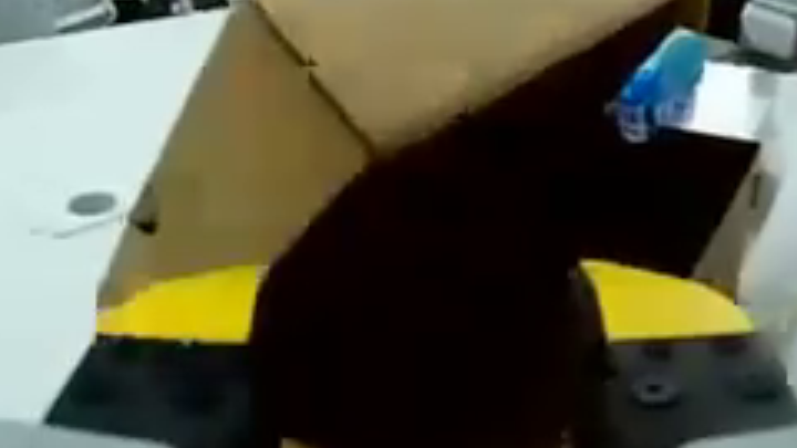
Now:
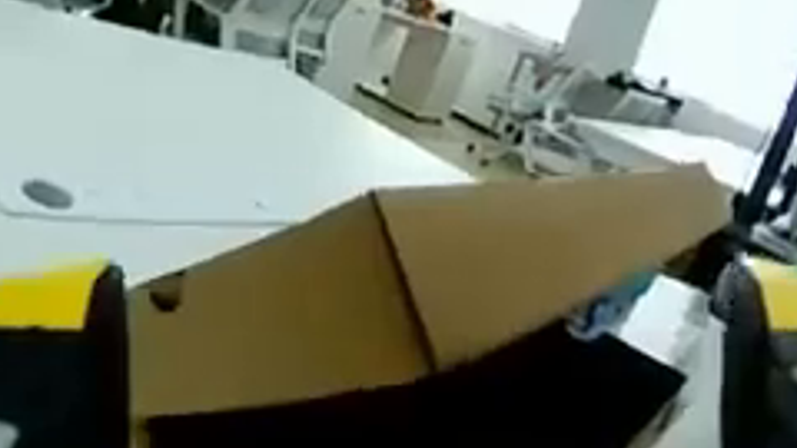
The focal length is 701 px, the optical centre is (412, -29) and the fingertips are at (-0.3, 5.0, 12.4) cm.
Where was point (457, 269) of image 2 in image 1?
[371, 49]
